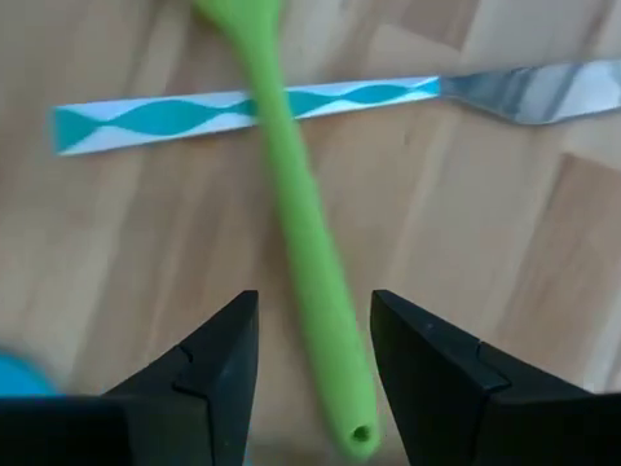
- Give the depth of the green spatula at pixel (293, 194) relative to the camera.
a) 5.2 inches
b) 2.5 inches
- a
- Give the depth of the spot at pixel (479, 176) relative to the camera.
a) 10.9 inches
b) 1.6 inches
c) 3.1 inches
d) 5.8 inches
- d
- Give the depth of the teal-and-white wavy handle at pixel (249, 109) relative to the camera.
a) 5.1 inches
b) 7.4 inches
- a
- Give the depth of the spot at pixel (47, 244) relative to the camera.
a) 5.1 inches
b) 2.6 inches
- a
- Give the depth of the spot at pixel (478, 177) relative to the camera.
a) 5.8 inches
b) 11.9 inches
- a
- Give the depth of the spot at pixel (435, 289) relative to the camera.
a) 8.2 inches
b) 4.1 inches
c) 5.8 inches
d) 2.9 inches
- c
